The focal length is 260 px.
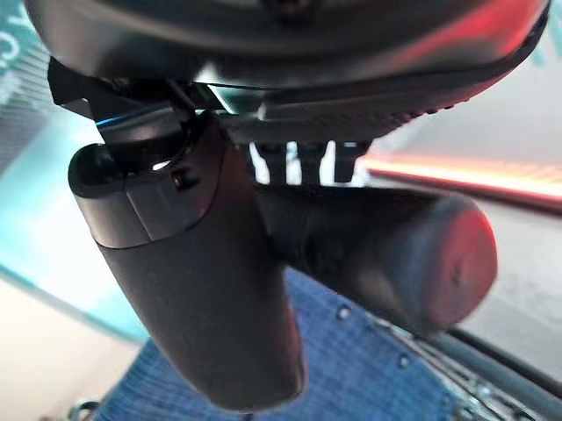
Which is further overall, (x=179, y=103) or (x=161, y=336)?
(x=161, y=336)

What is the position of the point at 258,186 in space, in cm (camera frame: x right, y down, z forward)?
(-0.8, -1.2, 9.7)

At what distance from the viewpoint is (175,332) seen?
0.087 meters

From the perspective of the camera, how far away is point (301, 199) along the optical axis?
8.2cm

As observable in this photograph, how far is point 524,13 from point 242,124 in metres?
0.075

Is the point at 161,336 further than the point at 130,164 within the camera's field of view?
Yes

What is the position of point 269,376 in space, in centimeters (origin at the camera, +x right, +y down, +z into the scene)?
(-0.4, 5.4, 9.0)

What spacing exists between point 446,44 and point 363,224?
37mm

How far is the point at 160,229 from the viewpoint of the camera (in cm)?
7.0

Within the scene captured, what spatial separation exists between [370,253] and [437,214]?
1.6 cm

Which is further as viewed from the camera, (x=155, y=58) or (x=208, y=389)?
(x=208, y=389)

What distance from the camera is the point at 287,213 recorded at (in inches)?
3.32

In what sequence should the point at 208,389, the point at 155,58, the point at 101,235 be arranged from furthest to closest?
the point at 208,389 > the point at 101,235 > the point at 155,58

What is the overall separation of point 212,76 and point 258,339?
2.87 inches

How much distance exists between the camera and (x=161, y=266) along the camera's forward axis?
2.98 inches

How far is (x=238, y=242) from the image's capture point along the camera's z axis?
7.4 centimetres

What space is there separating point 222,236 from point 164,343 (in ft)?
0.155

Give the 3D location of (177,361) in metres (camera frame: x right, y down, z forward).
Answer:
(-0.036, 0.049, 0.092)

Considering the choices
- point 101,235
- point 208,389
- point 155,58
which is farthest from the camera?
point 208,389

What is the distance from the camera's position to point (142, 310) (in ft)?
0.281

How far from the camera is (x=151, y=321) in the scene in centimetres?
8.7

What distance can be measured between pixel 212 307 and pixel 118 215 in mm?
38

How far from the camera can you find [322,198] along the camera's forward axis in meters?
0.076
